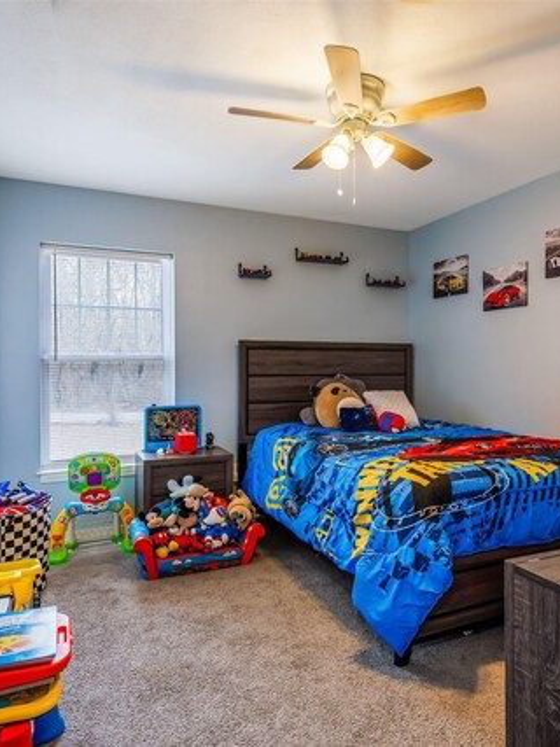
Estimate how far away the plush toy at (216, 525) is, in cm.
310.4
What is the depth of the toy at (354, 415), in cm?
357.2
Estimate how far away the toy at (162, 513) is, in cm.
310.4
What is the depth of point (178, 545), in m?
2.990
